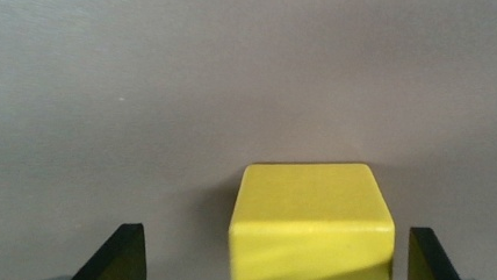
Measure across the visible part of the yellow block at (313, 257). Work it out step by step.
True span ≈ 4.9 cm
Edge pixels: (230, 257), (391, 257)
Span in pixels = 391 - 230 = 161 px
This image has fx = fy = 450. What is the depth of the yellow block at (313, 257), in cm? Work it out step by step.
Distance = focal length × true span / span in pixels = 450 × 4.9 / 161 = 13.7 cm
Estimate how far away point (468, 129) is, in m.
0.18
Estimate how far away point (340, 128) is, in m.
0.18
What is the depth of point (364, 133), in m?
0.18
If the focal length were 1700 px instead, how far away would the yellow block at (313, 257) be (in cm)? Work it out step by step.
Distance = focal length × true span / span in pixels = 1700 × 4.9 / 161 = 51.7 cm
